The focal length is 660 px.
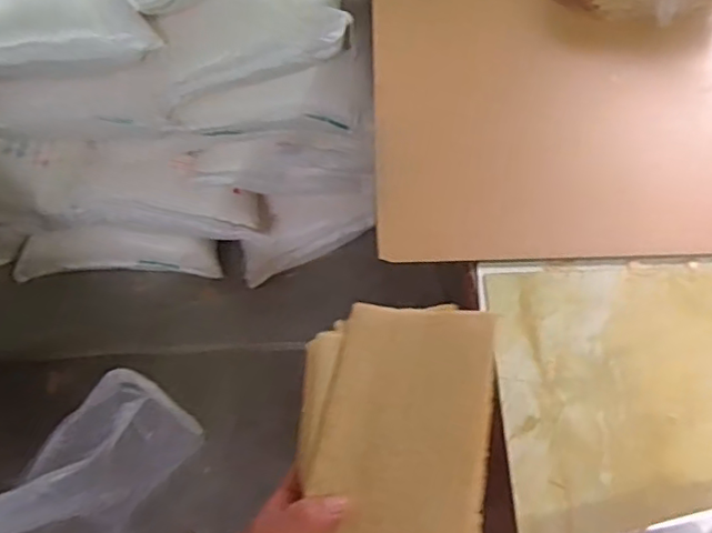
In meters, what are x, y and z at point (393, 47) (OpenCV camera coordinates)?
(0.068, -0.390, 1.150)

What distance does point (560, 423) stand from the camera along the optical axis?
0.759m

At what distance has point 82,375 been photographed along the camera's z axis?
1657 millimetres

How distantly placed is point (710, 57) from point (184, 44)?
3.271 feet

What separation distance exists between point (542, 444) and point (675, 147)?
0.551 metres

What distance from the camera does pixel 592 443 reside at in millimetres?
745

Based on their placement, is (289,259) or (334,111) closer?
(334,111)

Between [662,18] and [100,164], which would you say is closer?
[662,18]

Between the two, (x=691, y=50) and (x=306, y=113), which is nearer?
(x=691, y=50)

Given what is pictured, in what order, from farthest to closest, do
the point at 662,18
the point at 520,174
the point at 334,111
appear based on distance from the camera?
the point at 334,111, the point at 662,18, the point at 520,174

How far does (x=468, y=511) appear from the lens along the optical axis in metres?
0.422

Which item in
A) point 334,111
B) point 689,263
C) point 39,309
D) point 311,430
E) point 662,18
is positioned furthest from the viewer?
point 39,309

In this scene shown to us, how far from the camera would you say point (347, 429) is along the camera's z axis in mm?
480

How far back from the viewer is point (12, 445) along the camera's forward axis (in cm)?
161.4

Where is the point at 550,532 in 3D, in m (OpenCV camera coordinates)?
(0.206, 0.279, 0.694)

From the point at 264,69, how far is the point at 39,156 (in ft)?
1.811

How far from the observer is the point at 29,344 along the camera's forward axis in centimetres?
158.0

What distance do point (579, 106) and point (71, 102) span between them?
1009 millimetres

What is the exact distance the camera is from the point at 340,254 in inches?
67.98

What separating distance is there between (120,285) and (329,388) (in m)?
1.288

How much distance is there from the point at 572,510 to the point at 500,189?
462 millimetres

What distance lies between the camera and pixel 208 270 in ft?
5.710

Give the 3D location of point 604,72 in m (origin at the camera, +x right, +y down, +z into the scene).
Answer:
(0.451, -0.352, 1.128)
